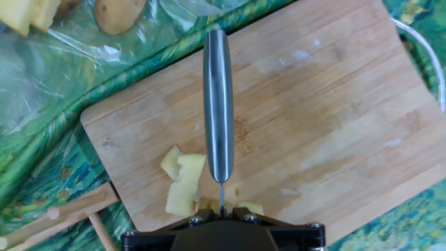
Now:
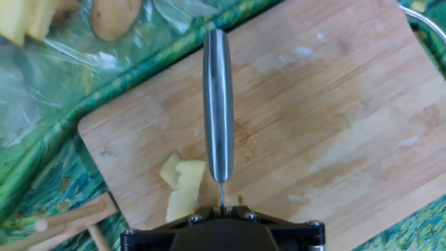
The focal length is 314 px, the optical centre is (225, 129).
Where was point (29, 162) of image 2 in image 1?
[32, 150]
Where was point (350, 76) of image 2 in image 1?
[343, 80]
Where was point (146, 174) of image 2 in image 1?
[148, 166]
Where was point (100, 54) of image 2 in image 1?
[105, 47]
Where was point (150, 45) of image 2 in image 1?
[153, 41]
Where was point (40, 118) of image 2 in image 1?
[41, 107]
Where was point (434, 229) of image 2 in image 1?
[411, 222]
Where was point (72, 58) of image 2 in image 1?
[75, 50]
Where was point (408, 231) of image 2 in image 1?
[388, 224]
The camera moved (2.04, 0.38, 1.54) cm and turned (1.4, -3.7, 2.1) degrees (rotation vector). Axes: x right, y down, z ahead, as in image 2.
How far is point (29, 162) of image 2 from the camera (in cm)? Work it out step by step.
Match in image 1: (32, 150)
Lens distortion: small
Without the rotation = (32, 150) rotated by (-1.4, 3.7, -2.1) degrees = (60, 163)
Disparity in x = 60 - 29 = 31 px
Pixels from centre = 60 - 225 = -165 px
Depth = (focal length · move right - pixels from centre · move ahead) / disparity = (314 · 2.04 - (-165) · 1.54) / 31 = (640.56 - (-254.1)) / 31 = 894.66 / 31 = 28.9 cm
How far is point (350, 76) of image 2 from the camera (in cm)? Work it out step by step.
Match in image 1: (343, 80)
Lens distortion: small
Without the rotation = (343, 80) rotated by (-1.4, 3.7, -2.1) degrees = (364, 82)
Disparity in x = 364 - 350 = 14 px
Pixels from centre = 364 - 225 = 139 px
Depth = (focal length · move right - pixels from centre · move ahead) / disparity = (314 · 2.04 - 139 · 1.54) / 14 = (640.56 - 214.06) / 14 = 426.5 / 14 = 30.5 cm
